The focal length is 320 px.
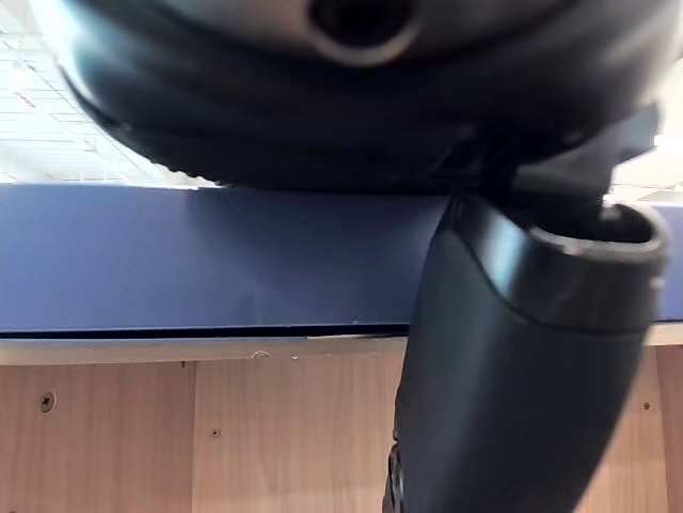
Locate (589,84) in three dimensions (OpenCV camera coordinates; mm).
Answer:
(31, -25, 42)

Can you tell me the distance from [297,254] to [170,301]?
2.9 centimetres

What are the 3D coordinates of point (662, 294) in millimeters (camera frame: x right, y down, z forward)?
(90, 6, 91)

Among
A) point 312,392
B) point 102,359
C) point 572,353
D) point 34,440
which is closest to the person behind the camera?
point 572,353

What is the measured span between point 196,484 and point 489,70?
38.4 centimetres

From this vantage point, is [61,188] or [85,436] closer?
[61,188]

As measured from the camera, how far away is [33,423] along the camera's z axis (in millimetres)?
167

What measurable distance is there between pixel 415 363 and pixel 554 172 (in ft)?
0.133

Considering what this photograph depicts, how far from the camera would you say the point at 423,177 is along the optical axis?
0.212 ft

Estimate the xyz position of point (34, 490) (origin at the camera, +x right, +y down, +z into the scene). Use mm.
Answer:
(-173, 117, 164)

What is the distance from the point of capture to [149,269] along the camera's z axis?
70 millimetres

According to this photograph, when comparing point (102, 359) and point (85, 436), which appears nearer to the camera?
point (102, 359)

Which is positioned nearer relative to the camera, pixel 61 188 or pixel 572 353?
pixel 572 353

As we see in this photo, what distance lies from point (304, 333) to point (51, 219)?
0.063m

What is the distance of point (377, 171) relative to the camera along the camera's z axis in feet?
0.205

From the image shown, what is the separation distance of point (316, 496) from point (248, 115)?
370 mm

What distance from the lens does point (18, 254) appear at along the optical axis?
0.069 metres

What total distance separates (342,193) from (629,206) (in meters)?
0.055

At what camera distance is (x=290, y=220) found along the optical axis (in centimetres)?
7.6

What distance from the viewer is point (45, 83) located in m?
0.195

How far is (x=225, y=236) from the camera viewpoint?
0.073 m

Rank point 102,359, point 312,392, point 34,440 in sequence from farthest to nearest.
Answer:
1. point 312,392
2. point 34,440
3. point 102,359

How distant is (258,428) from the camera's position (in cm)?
32.0
